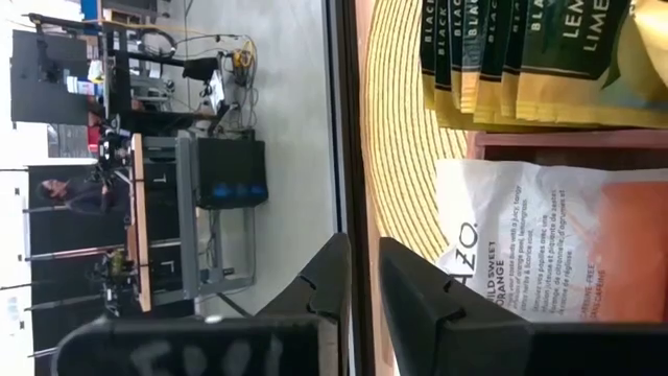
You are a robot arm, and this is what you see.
Coming at the green Ahmad lime tea packet at (x=588, y=76) from the same side as the yellow-green tea packet at (x=428, y=30): is that the left or right in the camera image? -> Left.
If someone accidentally deleted half the image and the green Ahmad lime tea packet at (x=588, y=76) survived, which half went, right or left? -> Left.
